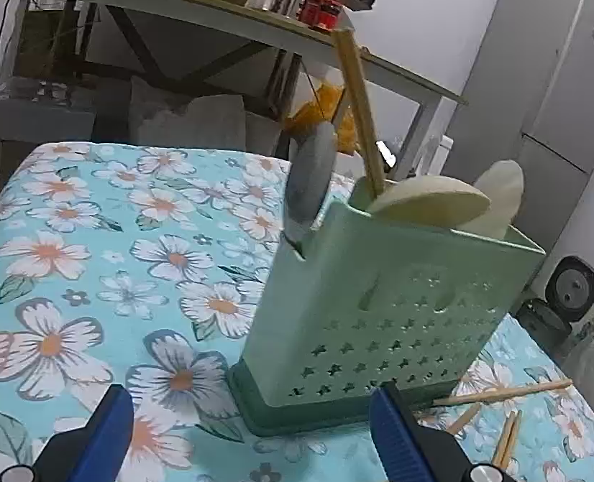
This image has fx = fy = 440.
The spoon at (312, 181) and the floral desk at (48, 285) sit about 0.186 m from each other.
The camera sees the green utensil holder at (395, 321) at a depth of 0.235 m.
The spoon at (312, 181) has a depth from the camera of 0.211 m.
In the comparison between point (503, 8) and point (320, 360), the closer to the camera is point (320, 360).
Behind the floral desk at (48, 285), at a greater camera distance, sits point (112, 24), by 1.359 m.
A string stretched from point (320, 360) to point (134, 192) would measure 0.294 m.
